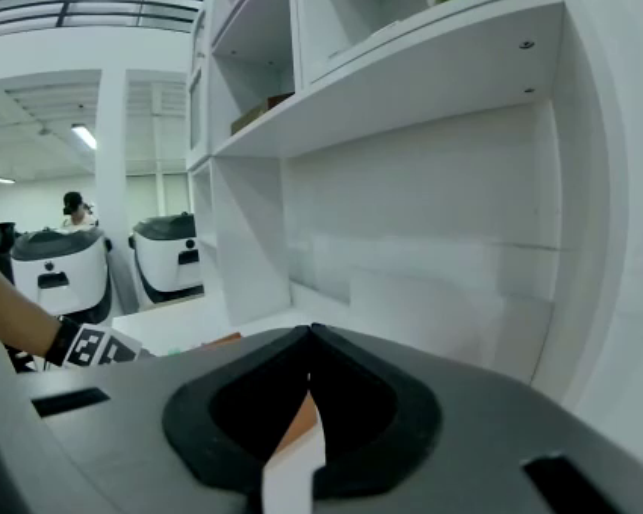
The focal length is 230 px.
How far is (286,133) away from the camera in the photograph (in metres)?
0.414

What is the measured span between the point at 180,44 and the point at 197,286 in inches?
86.82

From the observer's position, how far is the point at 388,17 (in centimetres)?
30.7

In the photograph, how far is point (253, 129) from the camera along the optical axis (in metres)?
0.363

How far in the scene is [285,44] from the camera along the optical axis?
18.24 inches

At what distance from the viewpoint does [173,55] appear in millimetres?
1324

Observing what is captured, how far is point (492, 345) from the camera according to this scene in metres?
0.354

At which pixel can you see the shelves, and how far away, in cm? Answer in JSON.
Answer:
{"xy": [434, 68], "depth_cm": 17.7}

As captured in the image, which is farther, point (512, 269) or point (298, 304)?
point (298, 304)

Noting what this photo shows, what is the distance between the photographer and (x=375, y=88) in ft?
0.749

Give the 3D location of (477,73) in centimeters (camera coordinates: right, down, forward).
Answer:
(18.3, -19.7, 17.7)

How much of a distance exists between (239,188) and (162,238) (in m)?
0.825

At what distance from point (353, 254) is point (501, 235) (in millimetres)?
357

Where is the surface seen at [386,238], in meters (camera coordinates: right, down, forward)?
(0.150, -0.041, 0.519)

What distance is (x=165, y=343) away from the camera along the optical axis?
0.599 metres

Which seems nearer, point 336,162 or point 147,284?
point 336,162

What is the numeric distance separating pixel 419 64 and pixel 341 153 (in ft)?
1.269

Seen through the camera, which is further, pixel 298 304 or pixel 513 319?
pixel 298 304
